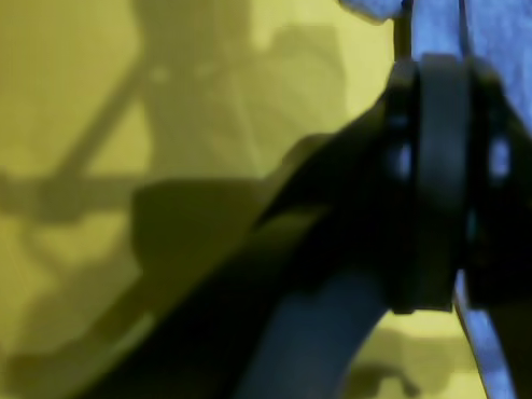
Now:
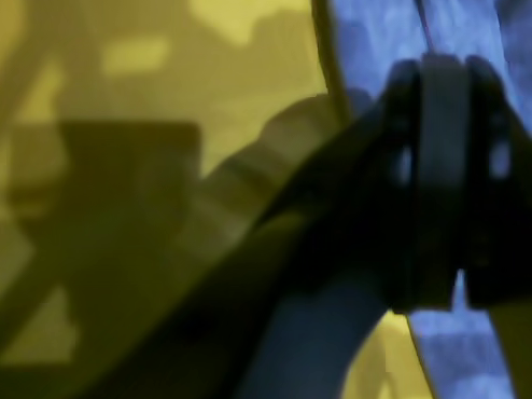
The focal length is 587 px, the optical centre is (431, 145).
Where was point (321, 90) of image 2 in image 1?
hidden
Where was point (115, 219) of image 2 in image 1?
hidden
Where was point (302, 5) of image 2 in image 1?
hidden
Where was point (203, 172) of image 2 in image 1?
hidden
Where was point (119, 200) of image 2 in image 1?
hidden
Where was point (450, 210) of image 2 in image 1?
on the gripper
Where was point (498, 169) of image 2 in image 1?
on the gripper
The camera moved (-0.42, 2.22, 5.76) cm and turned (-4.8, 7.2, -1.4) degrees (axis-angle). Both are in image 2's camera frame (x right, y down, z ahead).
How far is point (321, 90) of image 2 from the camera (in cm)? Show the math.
In image 1: hidden, so can't triangulate
Depth ≈ 16.9 cm
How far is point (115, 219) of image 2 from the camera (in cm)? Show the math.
In image 1: hidden, so can't triangulate
Depth ≈ 15.7 cm
